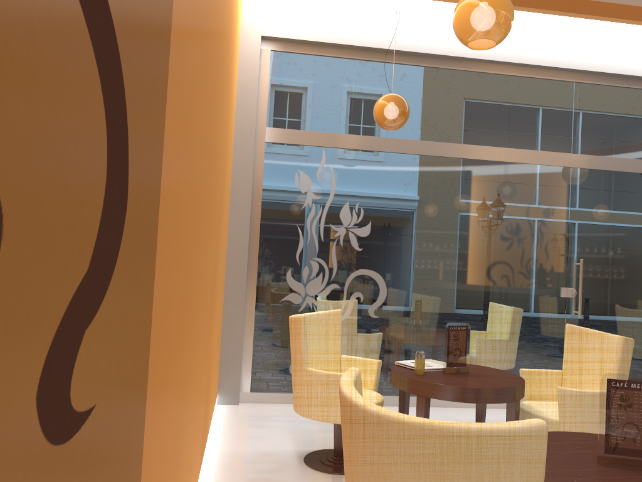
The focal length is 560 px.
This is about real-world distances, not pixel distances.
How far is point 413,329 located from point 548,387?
1649mm

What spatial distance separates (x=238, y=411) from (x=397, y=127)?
2837mm

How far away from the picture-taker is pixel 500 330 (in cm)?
563

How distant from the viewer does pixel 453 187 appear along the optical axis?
221 inches

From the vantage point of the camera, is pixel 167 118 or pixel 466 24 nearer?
pixel 167 118

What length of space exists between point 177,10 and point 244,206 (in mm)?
3944

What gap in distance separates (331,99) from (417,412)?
324cm

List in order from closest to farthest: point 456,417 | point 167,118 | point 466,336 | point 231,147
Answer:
point 167,118 → point 466,336 → point 231,147 → point 456,417

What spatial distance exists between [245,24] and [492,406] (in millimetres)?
4462

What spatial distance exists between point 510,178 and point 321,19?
97.4 inches

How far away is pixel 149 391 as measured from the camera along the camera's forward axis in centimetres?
125

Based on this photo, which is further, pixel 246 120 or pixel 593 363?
pixel 246 120

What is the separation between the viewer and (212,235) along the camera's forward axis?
305 cm

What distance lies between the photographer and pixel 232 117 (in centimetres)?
482

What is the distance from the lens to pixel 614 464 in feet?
6.73

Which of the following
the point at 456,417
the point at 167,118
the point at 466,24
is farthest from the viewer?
the point at 456,417

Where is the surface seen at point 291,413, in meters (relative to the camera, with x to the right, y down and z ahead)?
(-0.26, 1.55, 5.01)

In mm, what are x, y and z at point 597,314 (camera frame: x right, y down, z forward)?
(2873, 765, 5771)

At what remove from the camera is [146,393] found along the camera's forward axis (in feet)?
3.97

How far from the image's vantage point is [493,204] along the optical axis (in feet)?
18.6

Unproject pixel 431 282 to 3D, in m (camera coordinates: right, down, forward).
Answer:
(1.11, 0.41, 5.55)

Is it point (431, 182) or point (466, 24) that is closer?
point (466, 24)

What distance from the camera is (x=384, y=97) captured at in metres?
4.49
